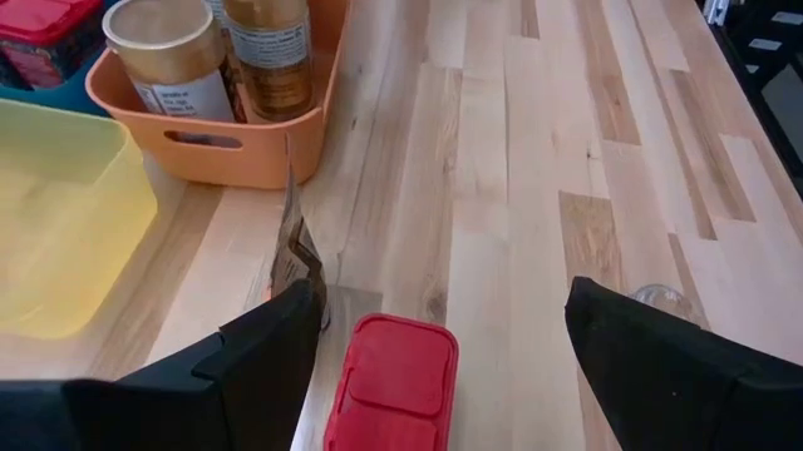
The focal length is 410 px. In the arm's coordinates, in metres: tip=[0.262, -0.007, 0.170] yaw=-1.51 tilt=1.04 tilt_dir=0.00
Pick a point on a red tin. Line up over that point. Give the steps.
Red tin: at (392, 383)
Spot straight below the gripper: (412, 391)
Offset right in the picture ~ -0.008 m
Offset up in the picture ~ 0.002 m
Picture right, in the arm's axes = (cos(yaw), sin(yaw)) = (cos(-1.51), sin(-1.51)) = (0.061, -0.998)
Picture up, in the arm's axes = (-sin(yaw), cos(yaw)) = (0.998, 0.061)
Move = offset right * picture right + offset up * picture up = -0.008 * (0.061, -0.998) + 0.002 * (0.998, 0.061) = (0.002, 0.008) m
Target = tip + move = (0.262, -0.007) + (0.002, 0.008) = (0.264, 0.001) m
Distance to move = sqrt(0.002**2 + 0.008**2) = 0.008 m
Already lined up (within 0.02 m)? 0.008 < 0.02, so yes
